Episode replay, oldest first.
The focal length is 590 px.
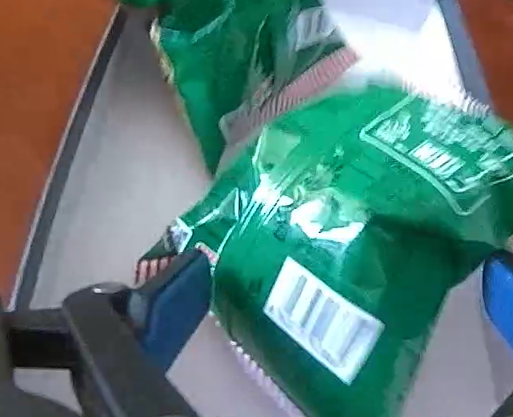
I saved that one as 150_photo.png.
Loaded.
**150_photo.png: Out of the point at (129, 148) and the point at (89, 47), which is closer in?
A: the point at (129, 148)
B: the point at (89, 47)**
A

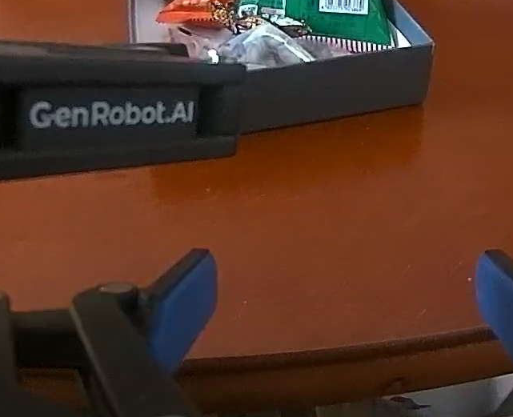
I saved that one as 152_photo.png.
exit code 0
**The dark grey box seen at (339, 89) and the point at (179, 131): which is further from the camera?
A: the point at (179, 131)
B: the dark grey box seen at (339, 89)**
B

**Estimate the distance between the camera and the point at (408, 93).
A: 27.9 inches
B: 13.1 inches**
B

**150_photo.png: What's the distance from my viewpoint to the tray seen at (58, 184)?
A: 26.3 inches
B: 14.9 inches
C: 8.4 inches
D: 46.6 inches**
C

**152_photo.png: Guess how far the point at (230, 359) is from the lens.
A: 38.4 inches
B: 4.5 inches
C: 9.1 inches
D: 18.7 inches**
C

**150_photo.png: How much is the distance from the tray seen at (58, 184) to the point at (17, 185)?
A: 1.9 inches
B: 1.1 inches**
B

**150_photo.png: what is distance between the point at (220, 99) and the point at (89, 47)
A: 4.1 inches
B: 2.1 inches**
A

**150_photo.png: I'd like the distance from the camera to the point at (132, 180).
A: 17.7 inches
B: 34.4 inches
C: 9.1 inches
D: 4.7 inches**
C

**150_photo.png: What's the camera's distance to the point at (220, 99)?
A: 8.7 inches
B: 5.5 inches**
A

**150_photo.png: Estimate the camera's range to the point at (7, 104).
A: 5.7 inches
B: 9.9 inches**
B

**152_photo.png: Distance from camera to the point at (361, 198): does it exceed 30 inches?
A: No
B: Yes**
A

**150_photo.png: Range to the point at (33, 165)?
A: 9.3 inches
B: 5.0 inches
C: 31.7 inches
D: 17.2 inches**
A

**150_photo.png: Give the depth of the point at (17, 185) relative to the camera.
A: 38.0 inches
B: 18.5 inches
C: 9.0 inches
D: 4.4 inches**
C

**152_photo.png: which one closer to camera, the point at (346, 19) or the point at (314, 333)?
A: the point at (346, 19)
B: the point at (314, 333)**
B

